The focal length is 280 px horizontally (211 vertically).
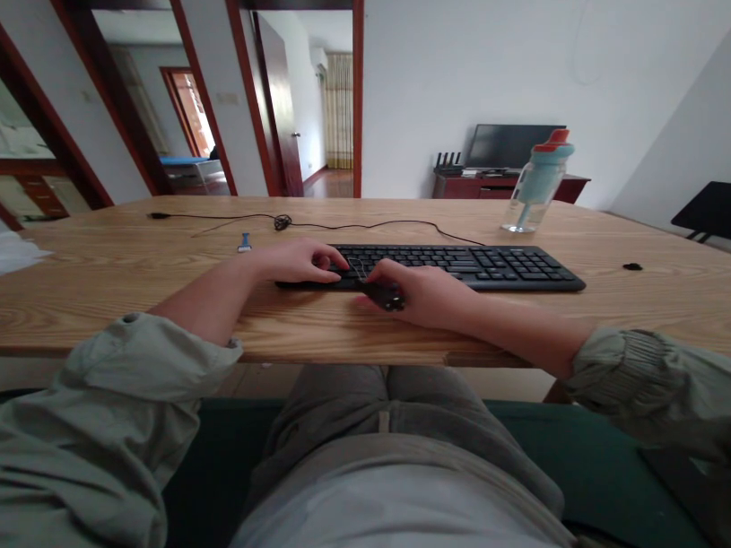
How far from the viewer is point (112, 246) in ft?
1.626

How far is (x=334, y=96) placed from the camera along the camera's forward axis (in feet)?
15.590

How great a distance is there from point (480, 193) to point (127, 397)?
2631 millimetres

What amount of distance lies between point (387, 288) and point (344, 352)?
96mm

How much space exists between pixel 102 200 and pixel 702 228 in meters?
4.532

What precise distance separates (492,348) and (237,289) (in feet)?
0.853

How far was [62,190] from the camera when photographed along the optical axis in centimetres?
228.7

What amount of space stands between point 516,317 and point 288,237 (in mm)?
451

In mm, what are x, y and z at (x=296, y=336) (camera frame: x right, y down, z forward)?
(-74, 88, 295)

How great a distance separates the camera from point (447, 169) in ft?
7.688

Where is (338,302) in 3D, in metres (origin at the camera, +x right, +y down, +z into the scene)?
(-0.034, 0.048, 0.350)

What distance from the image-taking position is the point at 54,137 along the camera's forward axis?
187.6 centimetres

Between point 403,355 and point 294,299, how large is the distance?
166mm

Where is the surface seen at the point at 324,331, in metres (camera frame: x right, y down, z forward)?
(-0.044, 0.082, 0.299)

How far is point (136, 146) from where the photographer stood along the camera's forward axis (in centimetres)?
234.5

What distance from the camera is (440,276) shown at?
281mm

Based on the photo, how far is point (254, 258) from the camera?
0.980 ft

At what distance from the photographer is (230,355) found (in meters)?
0.241
